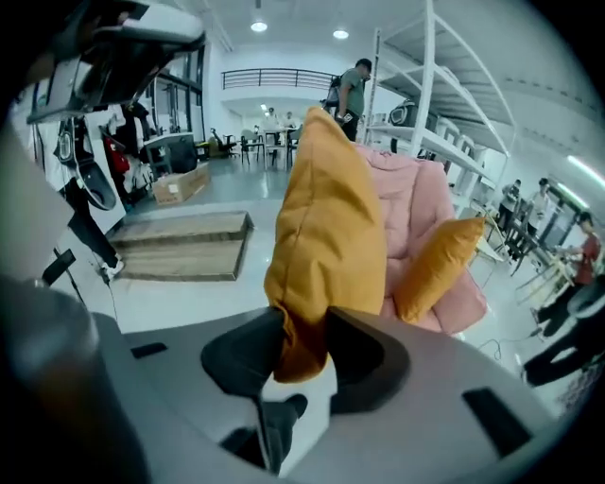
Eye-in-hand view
<question>Is the spot at pixel x=399, y=159 set back farther from the camera than the spot at pixel x=247, y=137? True or false?</question>
<answer>False</answer>
<question>Is it the spot at pixel x=216, y=280 or the spot at pixel x=323, y=275 that's closer to the camera?</question>
<answer>The spot at pixel x=323, y=275</answer>
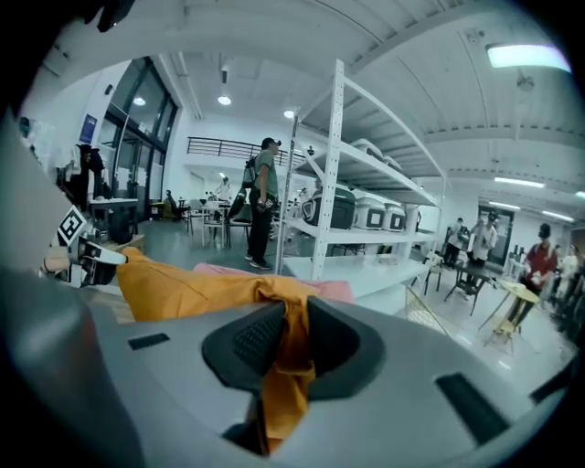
<question>Is the spot at pixel x=265, y=173 set back farther from the camera than the spot at pixel x=340, y=271? True or false?</question>
<answer>True</answer>
<question>Is it the spot at pixel x=254, y=256 or the spot at pixel x=373, y=238 that's closer to the camera?</question>
<answer>The spot at pixel x=373, y=238</answer>
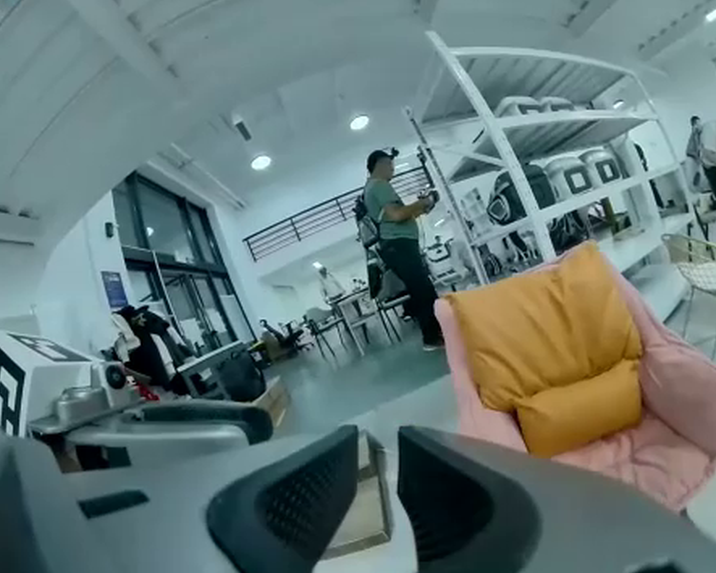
<question>Is the spot at pixel x=572, y=181 set back farther from the camera than the spot at pixel x=188, y=275? True or false?</question>
<answer>False</answer>
<question>Is it the spot at pixel x=227, y=260 or the spot at pixel x=160, y=200 that's closer to the camera?</question>
<answer>The spot at pixel x=160, y=200</answer>
